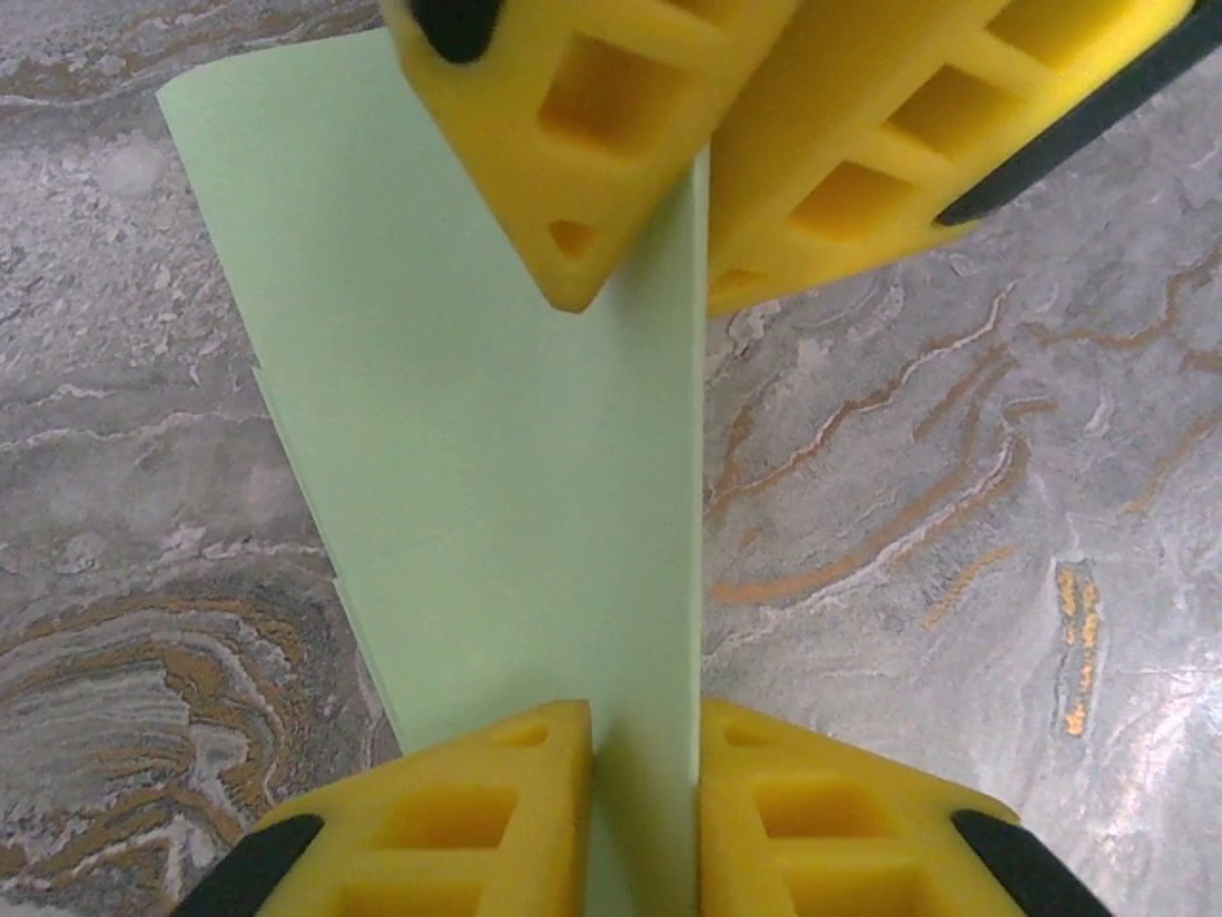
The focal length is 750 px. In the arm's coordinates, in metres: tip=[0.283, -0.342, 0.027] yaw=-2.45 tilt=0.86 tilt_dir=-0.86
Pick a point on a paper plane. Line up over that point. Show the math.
Paper plane: at (516, 478)
Going straight down, the gripper lands at: (630, 741)
Offset right in the picture ~ -0.016 m
Offset up in the picture ~ 0.037 m
Picture right, in the arm's axes = (cos(yaw), sin(yaw)) = (cos(-2.45), sin(-2.45)) = (-0.770, -0.638)
Picture up, in the arm's axes = (-sin(yaw), cos(yaw)) = (0.638, -0.770)
Move = offset right * picture right + offset up * picture up = -0.016 * (-0.770, -0.638) + 0.037 * (0.638, -0.770) = (0.036, -0.018) m
Goal = tip + move = (0.283, -0.342) + (0.036, -0.018) = (0.319, -0.360) m
Distance to move = sqrt(0.036**2 + (-0.018)**2) = 0.040 m
Already lined up (within 0.02 m)? 0.040 >= 0.02, so no
